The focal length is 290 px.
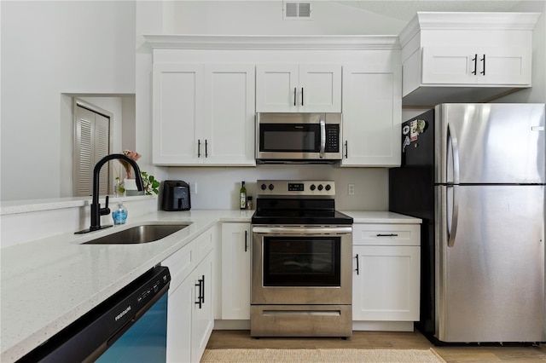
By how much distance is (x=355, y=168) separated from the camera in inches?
112

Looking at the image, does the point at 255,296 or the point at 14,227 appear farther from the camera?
the point at 255,296

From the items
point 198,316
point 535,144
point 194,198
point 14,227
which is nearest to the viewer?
point 14,227

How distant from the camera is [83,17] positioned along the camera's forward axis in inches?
117

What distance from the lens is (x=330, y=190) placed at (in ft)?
8.69

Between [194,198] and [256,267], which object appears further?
[194,198]

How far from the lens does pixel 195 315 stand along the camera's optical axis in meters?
1.62

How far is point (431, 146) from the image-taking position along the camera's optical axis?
82.6 inches

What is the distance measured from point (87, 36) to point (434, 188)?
354 centimetres

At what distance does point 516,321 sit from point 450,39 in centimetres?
210

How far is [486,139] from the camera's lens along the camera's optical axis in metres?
1.98

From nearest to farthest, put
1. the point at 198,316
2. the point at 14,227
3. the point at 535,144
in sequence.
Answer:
1. the point at 14,227
2. the point at 198,316
3. the point at 535,144

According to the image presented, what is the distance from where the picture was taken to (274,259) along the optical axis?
85.7 inches

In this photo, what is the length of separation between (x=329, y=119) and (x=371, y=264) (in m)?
1.20

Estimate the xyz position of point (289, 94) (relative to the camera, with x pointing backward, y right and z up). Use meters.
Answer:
(-2.48, 0.14, 0.75)

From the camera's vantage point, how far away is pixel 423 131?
2195 mm

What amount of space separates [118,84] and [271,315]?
2.66 m

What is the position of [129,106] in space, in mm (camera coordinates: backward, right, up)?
(-4777, -2362, 1241)

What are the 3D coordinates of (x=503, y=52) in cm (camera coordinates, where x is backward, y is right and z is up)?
(-221, 176, 98)

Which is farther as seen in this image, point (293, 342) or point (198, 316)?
point (293, 342)

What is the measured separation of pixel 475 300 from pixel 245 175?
206 cm

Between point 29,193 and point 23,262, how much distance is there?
2.82m

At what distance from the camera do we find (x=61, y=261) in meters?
0.95
